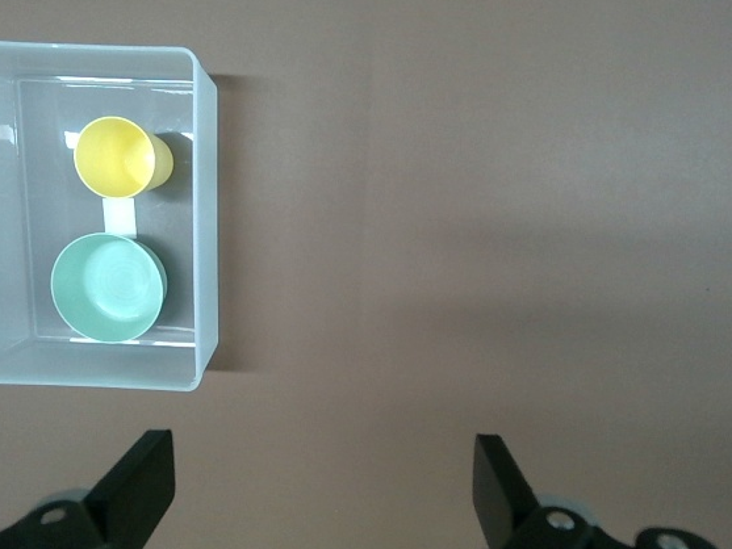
(1) Give the depth of the surface at (146, 217) relative to the camera. Answer in centimetres.
Solution: around 56.9 centimeters
(2) Is the surface at (670, 346) less than 130 centimeters out from the lens?
Solution: yes
(3) Checking: how far is the bowl from my camera right now in centimetres?
Solution: around 58.2 centimeters
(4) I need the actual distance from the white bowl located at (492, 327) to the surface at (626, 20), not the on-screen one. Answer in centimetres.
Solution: I can't answer that: there isn't a white bowl in the photo.
